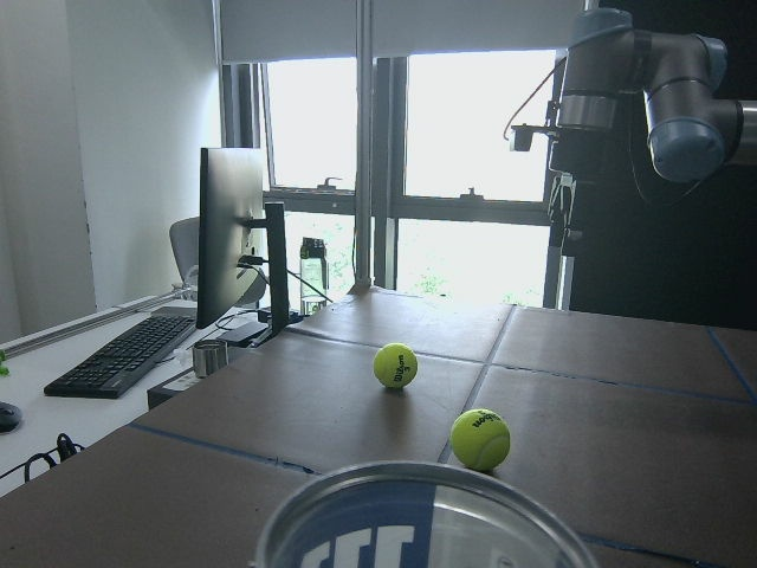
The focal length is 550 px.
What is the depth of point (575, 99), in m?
0.730
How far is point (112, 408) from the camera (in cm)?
96.9
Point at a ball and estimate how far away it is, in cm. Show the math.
Pixel: (479, 434)
Endpoints: (451, 439), (509, 439)
Span in pixels = 509 - 451 = 58 px
Real span ≈ 6.4 cm
Distance = focal length × real span / span in pixels = 550 × 6.4 / 58 = 60.7 cm
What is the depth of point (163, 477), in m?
0.599
